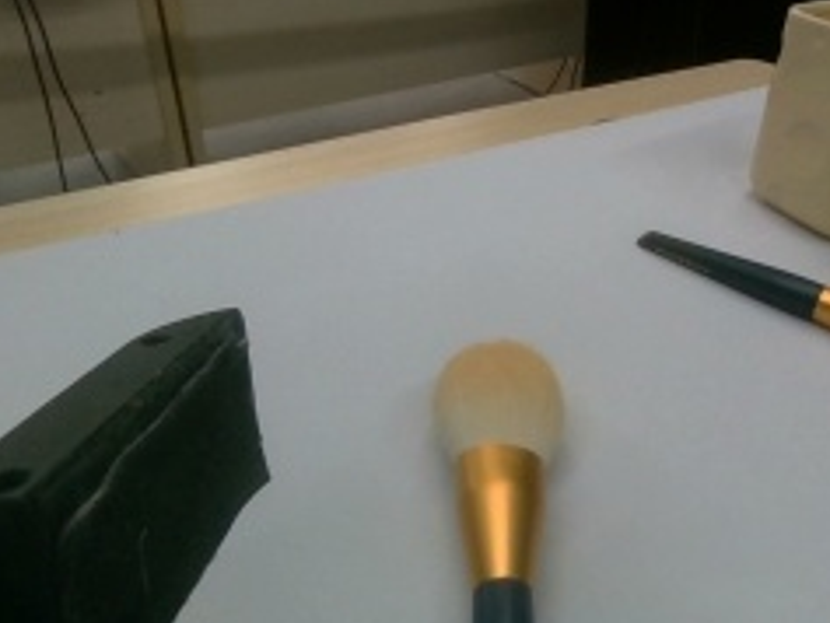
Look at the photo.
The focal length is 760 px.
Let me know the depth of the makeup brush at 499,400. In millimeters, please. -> Approximately 248 mm.
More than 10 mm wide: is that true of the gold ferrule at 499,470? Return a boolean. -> True
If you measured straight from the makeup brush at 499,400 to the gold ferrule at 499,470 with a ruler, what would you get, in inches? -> Approximately 1.0 in.
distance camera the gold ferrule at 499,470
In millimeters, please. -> Approximately 231 mm.
